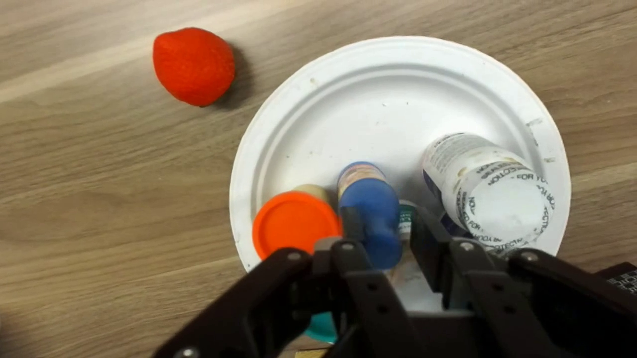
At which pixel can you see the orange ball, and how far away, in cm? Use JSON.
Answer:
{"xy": [193, 66], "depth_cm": 19.8}

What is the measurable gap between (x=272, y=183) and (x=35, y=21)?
0.610 feet

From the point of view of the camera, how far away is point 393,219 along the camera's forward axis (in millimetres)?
175

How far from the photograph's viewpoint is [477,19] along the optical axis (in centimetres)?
22.2

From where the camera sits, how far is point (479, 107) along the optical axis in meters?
0.228

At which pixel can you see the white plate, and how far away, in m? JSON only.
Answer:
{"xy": [397, 54], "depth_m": 0.210}

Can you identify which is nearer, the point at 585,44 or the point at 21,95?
the point at 585,44

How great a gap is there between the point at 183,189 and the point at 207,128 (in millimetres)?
49

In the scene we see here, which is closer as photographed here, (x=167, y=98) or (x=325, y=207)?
(x=325, y=207)

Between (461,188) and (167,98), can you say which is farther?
(167,98)

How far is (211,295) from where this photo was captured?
287 millimetres

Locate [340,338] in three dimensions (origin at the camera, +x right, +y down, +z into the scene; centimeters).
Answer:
(0.5, 3.9, 8.9)

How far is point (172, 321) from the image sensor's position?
0.296 metres

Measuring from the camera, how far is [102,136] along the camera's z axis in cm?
25.6

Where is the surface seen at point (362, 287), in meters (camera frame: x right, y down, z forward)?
(0.011, 0.028, 0.097)

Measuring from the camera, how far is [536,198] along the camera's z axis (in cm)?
16.4

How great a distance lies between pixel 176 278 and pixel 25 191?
127mm

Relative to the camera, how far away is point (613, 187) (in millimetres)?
245

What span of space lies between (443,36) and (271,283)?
0.629 ft
